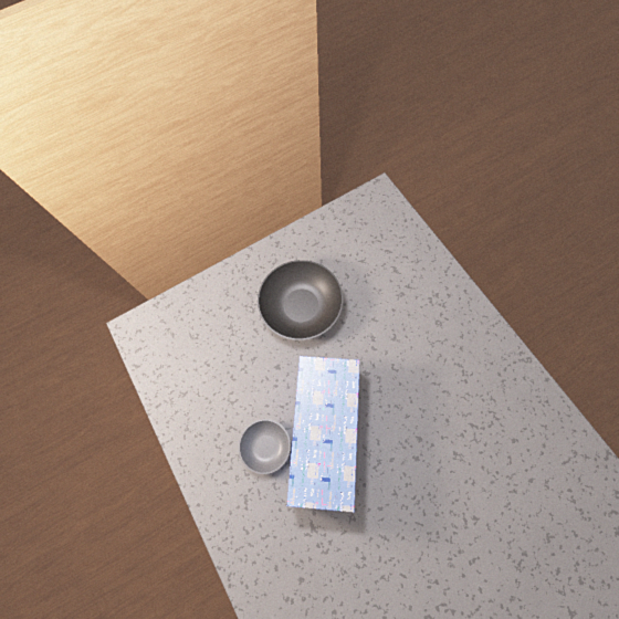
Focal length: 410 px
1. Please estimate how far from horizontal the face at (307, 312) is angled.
0°
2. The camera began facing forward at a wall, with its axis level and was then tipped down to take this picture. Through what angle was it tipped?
70°
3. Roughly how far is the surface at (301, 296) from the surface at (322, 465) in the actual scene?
35 cm
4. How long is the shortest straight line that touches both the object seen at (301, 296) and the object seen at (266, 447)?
16 cm
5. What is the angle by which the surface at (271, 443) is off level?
0°
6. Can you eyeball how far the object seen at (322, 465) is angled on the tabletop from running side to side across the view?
86°
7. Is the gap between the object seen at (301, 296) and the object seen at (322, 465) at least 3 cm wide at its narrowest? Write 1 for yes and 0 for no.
1
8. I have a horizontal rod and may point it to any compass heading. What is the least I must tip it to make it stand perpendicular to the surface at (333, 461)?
90°
